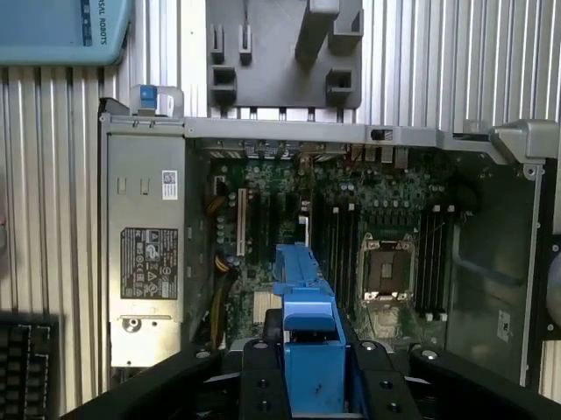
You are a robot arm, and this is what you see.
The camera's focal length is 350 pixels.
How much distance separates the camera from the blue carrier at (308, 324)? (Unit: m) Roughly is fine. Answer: 0.12 m
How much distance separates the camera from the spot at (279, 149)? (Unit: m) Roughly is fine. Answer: 0.37 m
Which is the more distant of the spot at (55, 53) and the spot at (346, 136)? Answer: the spot at (55, 53)
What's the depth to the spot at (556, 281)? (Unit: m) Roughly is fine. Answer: 0.49 m
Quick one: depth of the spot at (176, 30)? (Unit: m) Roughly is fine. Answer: 0.45 m
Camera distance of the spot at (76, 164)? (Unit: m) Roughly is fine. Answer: 0.46 m
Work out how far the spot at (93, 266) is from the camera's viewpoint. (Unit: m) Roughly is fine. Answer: 0.47 m
